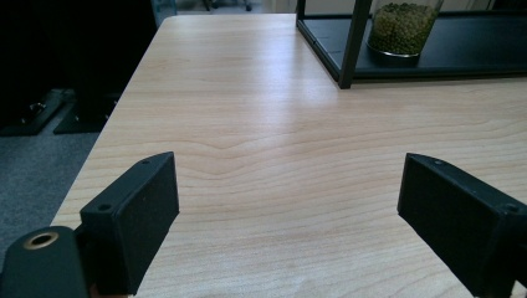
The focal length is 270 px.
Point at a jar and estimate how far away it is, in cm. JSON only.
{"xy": [403, 16], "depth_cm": 27.8}
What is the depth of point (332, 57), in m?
0.29
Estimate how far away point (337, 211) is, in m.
0.15
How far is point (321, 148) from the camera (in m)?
0.19
